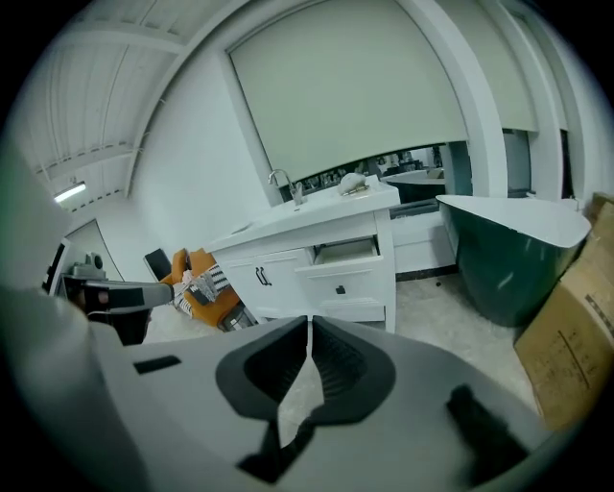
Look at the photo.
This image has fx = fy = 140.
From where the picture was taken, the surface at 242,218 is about 123.8 centimeters away.
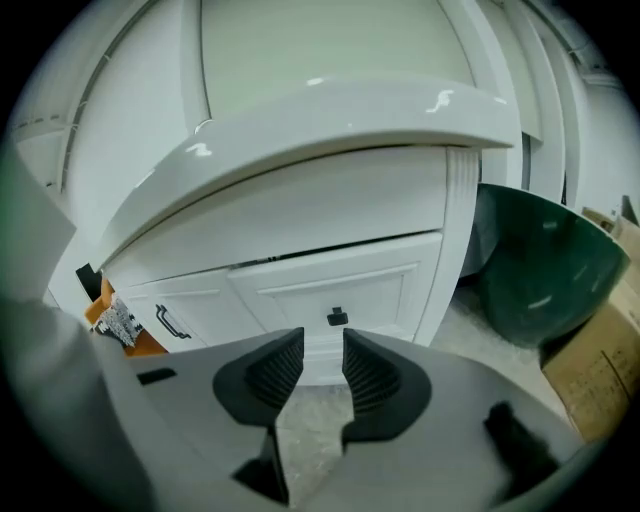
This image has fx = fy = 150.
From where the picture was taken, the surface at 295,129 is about 8.5 centimeters away.
